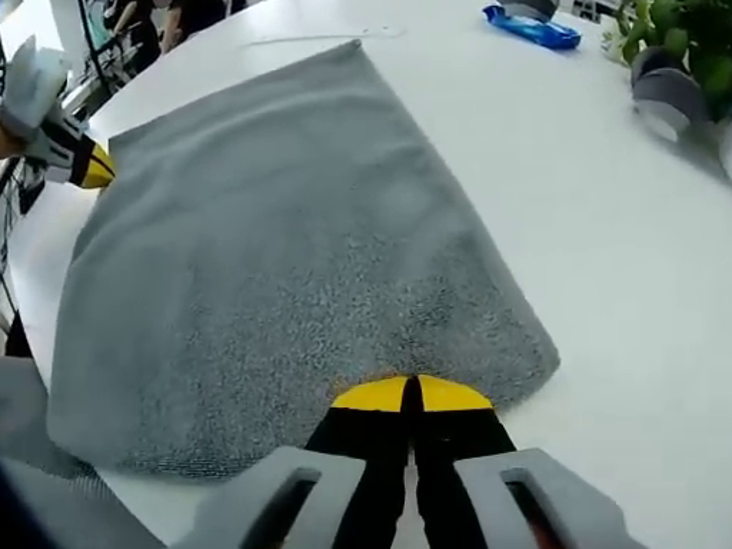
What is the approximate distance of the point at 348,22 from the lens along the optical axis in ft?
1.298

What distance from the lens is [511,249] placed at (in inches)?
5.92

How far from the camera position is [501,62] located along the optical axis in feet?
0.882

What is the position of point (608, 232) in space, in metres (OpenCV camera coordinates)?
(0.154, -0.024, 0.147)

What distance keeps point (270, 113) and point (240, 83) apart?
0.115 meters

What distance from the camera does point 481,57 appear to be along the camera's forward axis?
277 mm

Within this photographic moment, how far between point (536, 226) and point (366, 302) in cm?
10.8

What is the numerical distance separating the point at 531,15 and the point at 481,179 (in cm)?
40.3

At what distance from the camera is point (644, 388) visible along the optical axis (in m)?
0.100

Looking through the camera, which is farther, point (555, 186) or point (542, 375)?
point (555, 186)

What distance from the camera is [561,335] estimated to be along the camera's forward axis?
124 millimetres

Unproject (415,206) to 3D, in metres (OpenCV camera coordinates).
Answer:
(0.026, -0.036, 0.156)

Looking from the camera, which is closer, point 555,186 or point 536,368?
point 536,368

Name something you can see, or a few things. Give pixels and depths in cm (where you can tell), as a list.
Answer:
- table (531, 146): 19.0 cm
- potted plant (716, 32)
- blue packet (531, 27): 30.1 cm

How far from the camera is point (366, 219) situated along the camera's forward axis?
6.15 inches

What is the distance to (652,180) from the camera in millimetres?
162

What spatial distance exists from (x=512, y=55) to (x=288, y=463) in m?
0.448

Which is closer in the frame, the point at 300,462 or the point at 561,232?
the point at 300,462
